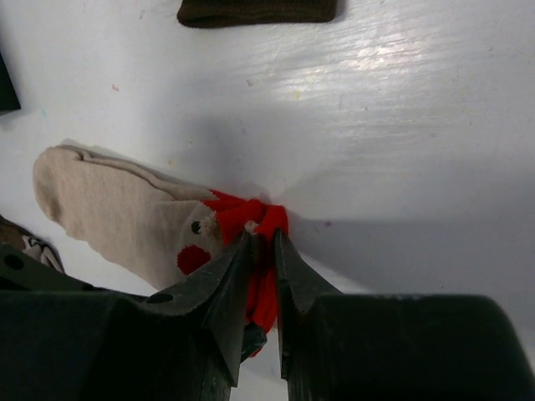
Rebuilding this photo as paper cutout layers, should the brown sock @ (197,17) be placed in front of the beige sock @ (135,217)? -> yes
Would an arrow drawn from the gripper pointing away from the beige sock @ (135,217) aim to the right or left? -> right
